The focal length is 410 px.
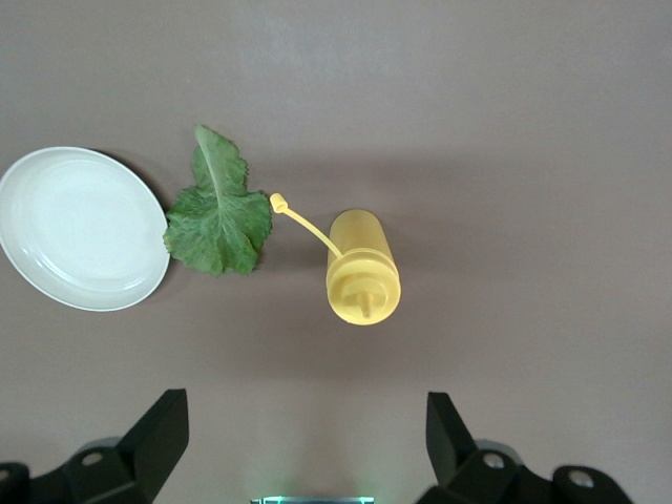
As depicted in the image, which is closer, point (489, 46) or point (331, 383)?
point (489, 46)

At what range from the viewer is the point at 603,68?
16.80 inches

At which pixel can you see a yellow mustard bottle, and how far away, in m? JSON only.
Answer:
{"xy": [360, 265], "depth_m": 0.332}

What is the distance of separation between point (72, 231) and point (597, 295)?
0.66 m

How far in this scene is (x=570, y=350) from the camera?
550 millimetres

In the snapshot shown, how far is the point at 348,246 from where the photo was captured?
1.195 feet

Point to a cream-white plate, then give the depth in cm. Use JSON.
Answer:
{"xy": [79, 228], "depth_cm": 48.6}

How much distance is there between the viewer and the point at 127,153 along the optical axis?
0.46 m

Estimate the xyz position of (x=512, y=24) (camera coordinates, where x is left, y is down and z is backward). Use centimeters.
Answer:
(-17.9, -23.5, -41.2)

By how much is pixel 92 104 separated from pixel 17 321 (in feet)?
1.03

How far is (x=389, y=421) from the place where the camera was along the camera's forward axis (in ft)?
1.95

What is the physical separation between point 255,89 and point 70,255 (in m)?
0.31

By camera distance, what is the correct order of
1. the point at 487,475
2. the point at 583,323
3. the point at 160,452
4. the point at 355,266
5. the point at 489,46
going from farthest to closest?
the point at 583,323 > the point at 489,46 > the point at 355,266 > the point at 160,452 > the point at 487,475

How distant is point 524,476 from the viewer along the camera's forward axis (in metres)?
0.10

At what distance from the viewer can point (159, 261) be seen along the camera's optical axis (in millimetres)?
492

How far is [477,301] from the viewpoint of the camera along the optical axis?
0.53m

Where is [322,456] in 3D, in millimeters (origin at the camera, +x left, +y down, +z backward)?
(24, 310, -618)

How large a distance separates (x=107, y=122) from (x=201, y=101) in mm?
109

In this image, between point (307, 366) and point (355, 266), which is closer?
point (355, 266)

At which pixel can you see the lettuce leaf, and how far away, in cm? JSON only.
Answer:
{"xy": [216, 215], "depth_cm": 46.6}
